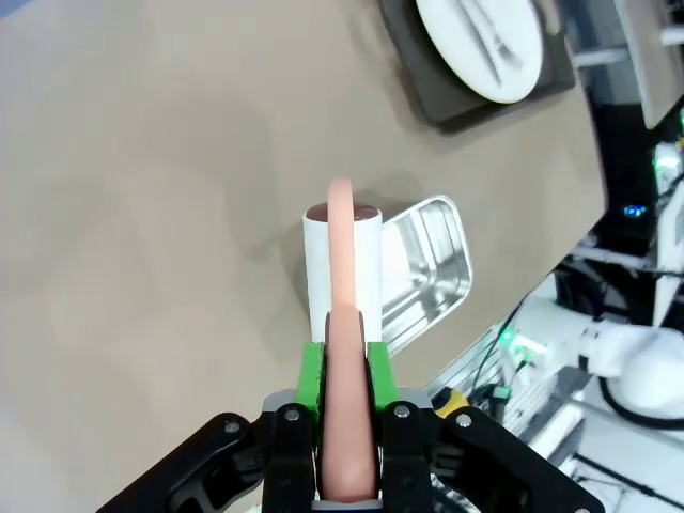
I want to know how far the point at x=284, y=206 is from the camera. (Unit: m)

0.366

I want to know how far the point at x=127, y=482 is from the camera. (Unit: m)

0.320

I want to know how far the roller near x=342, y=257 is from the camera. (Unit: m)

0.177

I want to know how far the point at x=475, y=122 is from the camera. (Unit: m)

0.448

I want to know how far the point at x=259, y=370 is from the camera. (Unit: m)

0.378

